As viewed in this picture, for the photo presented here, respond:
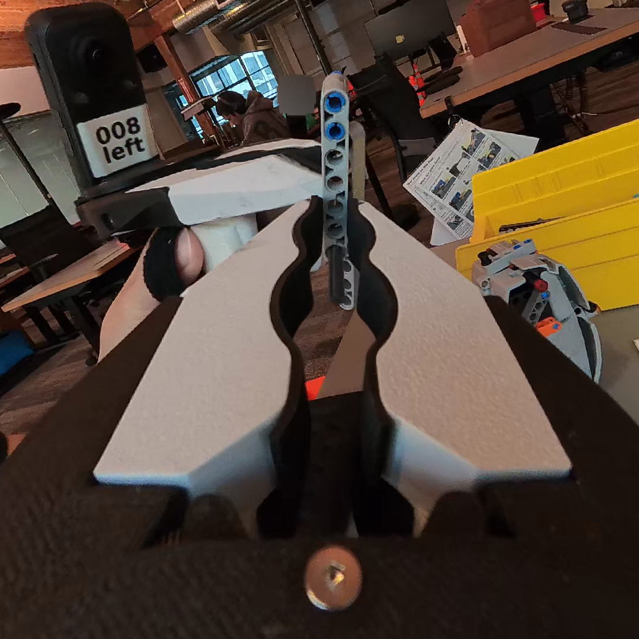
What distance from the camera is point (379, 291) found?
9.9cm

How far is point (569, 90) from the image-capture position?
346.9 centimetres

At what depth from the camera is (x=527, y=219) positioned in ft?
1.89

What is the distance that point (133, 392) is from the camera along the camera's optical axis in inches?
3.13

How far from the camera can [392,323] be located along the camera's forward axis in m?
0.09

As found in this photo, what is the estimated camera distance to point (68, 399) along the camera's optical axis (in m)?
0.08

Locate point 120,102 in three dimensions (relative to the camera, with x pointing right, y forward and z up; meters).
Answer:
(-0.102, 0.238, 0.114)

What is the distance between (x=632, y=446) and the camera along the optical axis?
0.07m

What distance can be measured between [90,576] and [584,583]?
0.05m

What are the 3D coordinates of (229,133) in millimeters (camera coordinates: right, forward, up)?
(-894, 4622, 1907)

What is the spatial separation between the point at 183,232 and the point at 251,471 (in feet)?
0.45

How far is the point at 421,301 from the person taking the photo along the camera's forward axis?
3.66 inches

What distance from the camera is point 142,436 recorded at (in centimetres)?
7.4

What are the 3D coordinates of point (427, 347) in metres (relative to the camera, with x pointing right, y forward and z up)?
(0.019, 0.084, -0.004)
